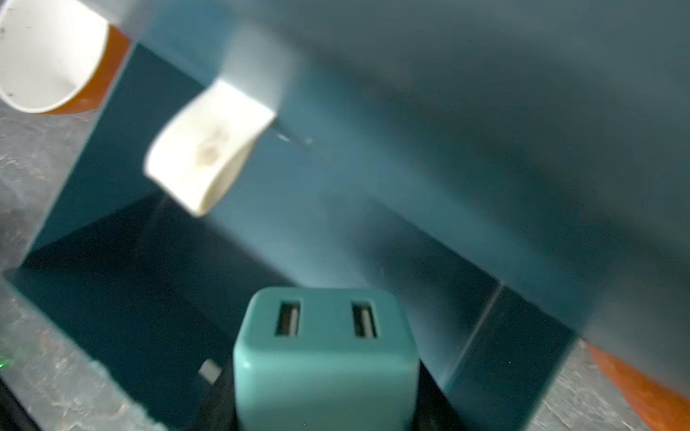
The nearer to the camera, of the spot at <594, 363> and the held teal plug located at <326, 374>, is the held teal plug located at <326, 374>.
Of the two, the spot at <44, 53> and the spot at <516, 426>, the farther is the spot at <44, 53>.
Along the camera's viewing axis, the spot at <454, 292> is 0.153 metres out.
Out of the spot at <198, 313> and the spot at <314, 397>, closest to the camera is the spot at <314, 397>.
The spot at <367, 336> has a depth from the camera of 0.073 metres.
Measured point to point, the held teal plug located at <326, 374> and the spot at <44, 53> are 0.371 metres apart.
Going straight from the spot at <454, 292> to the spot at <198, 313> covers 0.133 metres.
